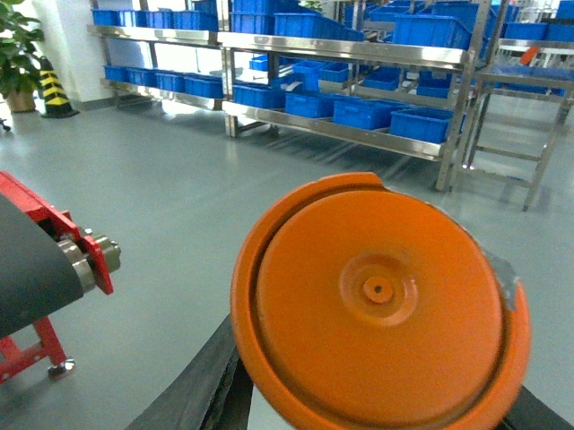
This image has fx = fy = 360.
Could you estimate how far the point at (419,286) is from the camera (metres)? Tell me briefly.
The depth is 0.066m.
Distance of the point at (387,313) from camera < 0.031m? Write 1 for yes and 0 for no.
0
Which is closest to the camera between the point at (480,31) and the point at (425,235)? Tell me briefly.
It's the point at (425,235).
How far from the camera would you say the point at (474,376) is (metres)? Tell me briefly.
About 0.063m from the camera.
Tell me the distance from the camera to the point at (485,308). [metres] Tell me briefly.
About 0.065m from the camera.
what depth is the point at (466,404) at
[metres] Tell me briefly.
The depth is 0.062m.
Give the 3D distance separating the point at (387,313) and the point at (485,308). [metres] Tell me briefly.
Straight line: 0.018m.
